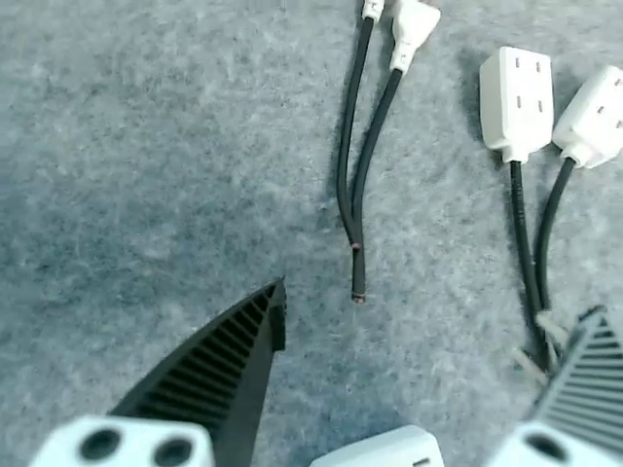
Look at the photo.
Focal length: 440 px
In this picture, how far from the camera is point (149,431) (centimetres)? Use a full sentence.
Measured from the camera, point (149,431) is 8 centimetres away.
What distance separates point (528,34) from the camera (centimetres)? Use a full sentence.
In camera coordinates, point (528,34) has a depth of 23 centimetres.
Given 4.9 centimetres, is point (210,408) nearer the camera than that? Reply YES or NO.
NO
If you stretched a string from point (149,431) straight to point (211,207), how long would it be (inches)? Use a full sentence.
A straight line from point (149,431) to point (211,207) would be 7 inches long.
